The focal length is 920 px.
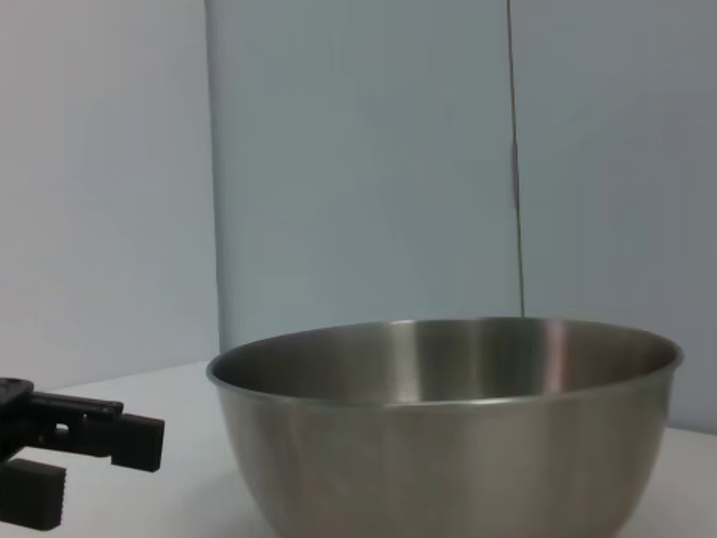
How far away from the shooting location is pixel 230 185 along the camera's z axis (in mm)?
967

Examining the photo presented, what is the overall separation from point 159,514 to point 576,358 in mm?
239

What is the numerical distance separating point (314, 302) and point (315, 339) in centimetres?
36.7

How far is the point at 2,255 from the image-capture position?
2.685 feet

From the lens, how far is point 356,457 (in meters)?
0.357

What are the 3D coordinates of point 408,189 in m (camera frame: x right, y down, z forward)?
(0.043, -0.068, 0.784)

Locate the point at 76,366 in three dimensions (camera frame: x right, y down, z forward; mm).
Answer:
(-263, 91, 874)

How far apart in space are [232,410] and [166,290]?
56.8cm

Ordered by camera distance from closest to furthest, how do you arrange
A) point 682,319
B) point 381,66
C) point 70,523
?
point 70,523 → point 682,319 → point 381,66

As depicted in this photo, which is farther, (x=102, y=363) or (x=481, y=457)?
(x=102, y=363)

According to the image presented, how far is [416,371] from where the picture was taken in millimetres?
530

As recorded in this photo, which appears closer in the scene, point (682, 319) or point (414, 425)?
point (414, 425)

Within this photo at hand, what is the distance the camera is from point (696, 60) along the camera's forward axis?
592mm

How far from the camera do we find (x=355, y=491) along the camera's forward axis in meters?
0.364

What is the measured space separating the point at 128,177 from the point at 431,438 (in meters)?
0.629

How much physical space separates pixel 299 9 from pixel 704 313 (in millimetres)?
470

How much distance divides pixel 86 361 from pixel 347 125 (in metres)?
0.333

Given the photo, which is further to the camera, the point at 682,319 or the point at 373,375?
the point at 682,319

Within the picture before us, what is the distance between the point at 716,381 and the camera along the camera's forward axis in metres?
0.607

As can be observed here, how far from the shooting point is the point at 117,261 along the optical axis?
2.949 ft

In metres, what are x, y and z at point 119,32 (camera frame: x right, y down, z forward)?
(-0.231, -0.229, 0.892)

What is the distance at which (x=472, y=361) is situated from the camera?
524 millimetres

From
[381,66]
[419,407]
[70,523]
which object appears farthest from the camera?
[381,66]
